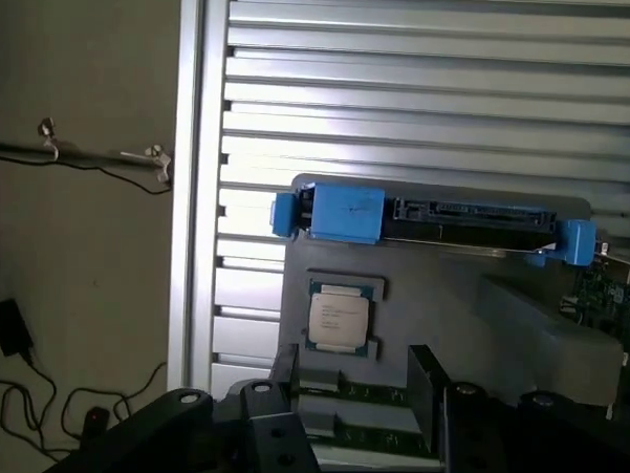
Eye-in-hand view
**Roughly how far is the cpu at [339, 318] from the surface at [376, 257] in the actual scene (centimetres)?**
5.3cm

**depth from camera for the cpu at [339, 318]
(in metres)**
0.300m

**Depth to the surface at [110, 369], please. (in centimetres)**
125.7cm

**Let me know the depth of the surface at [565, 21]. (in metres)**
0.284m

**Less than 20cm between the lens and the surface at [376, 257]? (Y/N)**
N

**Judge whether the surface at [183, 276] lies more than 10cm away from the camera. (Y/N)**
Y

